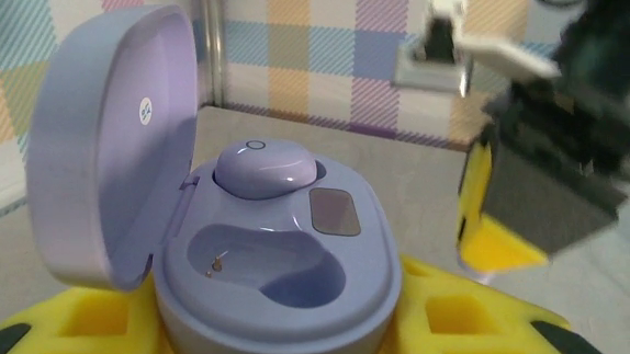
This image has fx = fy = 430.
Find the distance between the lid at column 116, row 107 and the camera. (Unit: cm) Maybe 6.8 cm.
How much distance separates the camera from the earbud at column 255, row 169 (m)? The camera is 0.084 m from the earbud at column 255, row 169.
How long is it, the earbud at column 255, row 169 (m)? My estimate is 0.021 m.
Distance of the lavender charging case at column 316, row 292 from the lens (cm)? Roughly 6.6 cm from the viewpoint.
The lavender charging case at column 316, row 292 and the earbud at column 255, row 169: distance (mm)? 27 mm
